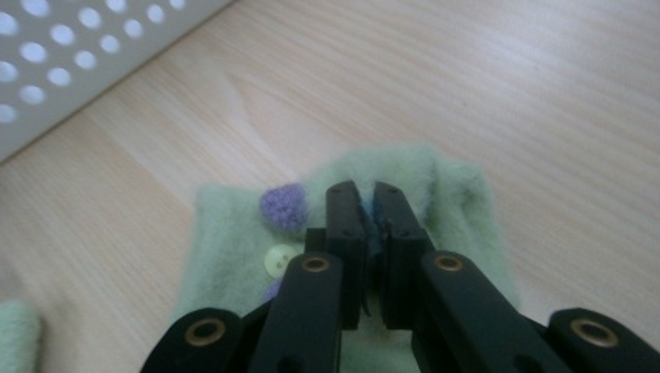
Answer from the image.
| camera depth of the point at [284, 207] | 133mm |
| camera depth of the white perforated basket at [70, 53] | 166mm |
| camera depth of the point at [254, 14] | 216mm |
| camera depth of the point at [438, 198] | 138mm |
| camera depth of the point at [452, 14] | 208mm |
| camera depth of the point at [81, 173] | 169mm |
